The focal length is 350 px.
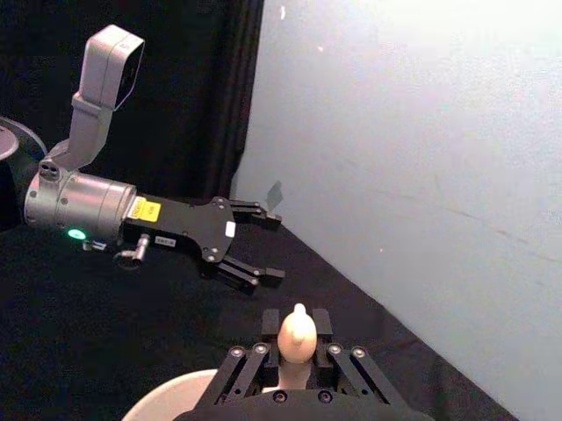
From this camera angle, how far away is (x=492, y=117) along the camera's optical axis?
397 mm

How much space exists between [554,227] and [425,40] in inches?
11.53

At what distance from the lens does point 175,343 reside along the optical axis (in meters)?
0.354

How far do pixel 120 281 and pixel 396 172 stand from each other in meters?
0.409

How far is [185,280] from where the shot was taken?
47.0 cm

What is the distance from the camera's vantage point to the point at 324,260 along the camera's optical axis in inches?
24.82

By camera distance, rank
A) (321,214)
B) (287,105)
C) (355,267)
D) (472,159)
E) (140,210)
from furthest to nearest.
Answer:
(287,105) > (321,214) > (355,267) > (472,159) > (140,210)

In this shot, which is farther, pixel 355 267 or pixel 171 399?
pixel 355 267

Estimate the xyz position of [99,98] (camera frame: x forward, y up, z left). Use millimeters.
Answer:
(221, 72, 116)

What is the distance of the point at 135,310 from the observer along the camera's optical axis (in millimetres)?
388

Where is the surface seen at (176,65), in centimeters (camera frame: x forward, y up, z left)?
(85.1, 36.0, 25.5)

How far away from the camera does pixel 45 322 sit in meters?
0.339

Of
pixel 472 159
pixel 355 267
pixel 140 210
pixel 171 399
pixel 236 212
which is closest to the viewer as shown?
pixel 171 399

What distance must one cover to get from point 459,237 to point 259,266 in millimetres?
293

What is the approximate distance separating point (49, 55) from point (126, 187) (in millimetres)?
634

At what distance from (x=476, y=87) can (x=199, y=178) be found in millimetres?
720

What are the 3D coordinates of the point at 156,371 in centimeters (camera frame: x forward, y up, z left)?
(31.5, -14.8, 11.2)

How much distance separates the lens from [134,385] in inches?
11.64

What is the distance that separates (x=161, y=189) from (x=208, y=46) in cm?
39.1

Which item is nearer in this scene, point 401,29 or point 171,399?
point 171,399

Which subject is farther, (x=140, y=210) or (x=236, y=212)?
(x=236, y=212)

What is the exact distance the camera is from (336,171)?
2.051 feet

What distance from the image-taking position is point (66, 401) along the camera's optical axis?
0.880ft
